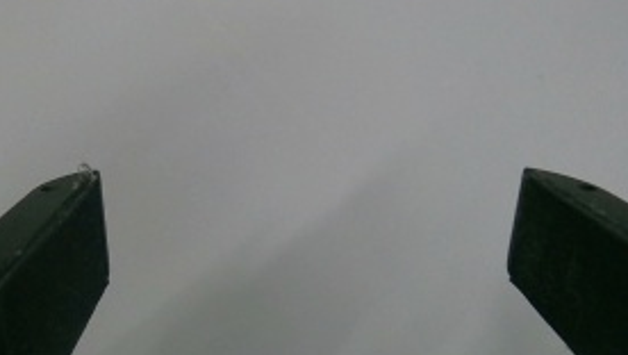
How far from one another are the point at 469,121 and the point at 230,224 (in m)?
0.083

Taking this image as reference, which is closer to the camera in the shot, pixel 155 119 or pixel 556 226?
pixel 556 226

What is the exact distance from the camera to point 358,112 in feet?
0.543

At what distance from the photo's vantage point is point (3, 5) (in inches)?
7.30

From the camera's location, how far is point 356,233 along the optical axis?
14.6 cm

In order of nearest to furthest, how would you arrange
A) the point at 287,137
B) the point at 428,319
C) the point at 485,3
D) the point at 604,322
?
the point at 604,322 → the point at 428,319 → the point at 287,137 → the point at 485,3

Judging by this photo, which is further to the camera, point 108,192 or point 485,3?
point 485,3

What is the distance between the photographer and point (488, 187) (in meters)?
0.154

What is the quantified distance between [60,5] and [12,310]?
0.538 ft

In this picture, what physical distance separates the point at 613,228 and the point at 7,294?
0.087 m

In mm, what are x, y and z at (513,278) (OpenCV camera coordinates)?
(39, 20, 104)

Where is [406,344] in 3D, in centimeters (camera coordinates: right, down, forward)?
(2.3, 4.3, 13.1)

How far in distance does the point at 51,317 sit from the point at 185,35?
132 millimetres

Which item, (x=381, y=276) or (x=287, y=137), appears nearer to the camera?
(x=381, y=276)

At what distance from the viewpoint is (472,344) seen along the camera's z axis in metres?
0.132

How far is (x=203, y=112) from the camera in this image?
16.4 cm

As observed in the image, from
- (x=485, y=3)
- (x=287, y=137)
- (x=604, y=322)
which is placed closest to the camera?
(x=604, y=322)

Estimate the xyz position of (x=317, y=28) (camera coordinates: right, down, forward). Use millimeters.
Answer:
(1, -55, 183)

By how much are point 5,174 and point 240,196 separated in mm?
78

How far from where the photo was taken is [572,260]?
88 mm

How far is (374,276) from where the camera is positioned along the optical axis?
0.140 meters

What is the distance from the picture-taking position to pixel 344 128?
0.162 metres

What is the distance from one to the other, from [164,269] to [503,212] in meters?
0.099
